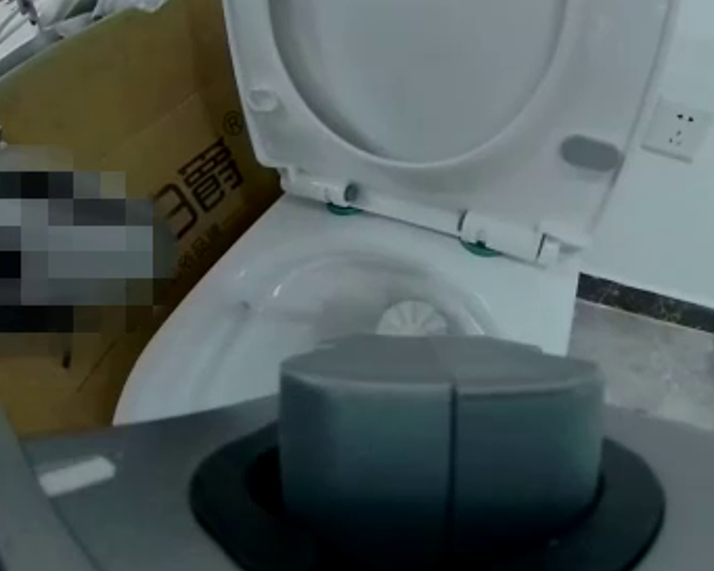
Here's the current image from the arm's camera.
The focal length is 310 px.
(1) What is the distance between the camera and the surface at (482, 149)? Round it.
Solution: 0.20 m
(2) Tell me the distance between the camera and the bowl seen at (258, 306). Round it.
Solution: 0.39 m
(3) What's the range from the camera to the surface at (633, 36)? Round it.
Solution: 0.09 m
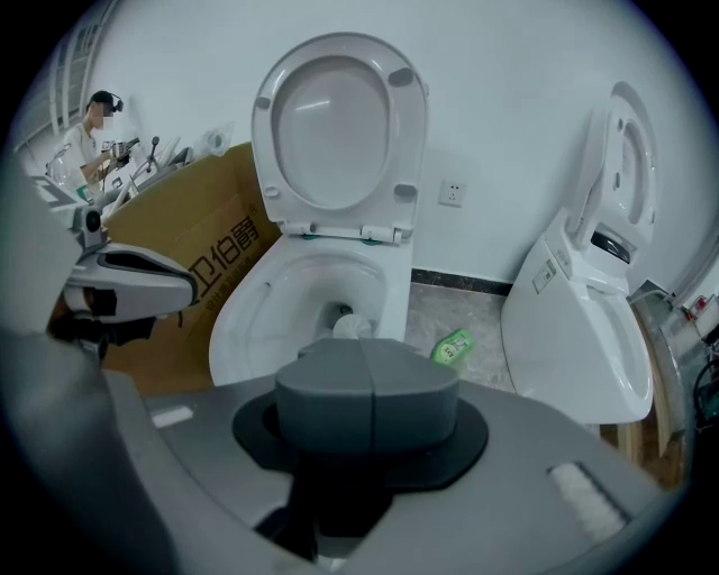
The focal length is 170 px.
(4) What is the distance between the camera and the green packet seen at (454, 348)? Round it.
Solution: 0.56 m
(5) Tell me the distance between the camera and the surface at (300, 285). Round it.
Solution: 0.46 m
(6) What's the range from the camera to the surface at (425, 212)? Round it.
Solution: 0.57 m
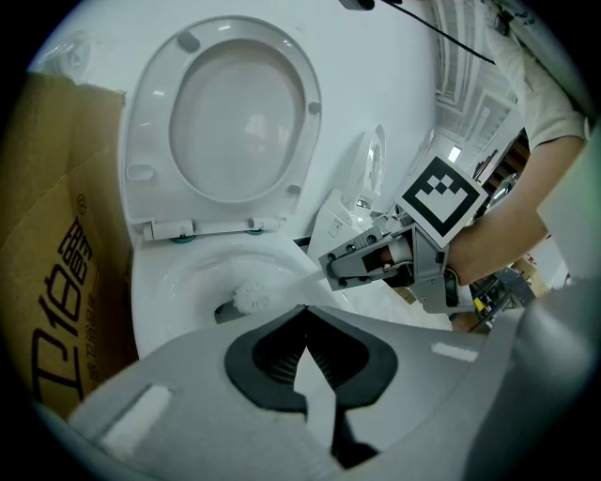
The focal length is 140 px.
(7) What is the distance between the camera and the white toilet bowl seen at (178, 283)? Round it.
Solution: 0.20 m
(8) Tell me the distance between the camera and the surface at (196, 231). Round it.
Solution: 0.24 m
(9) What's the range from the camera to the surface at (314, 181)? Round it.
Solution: 0.77 m
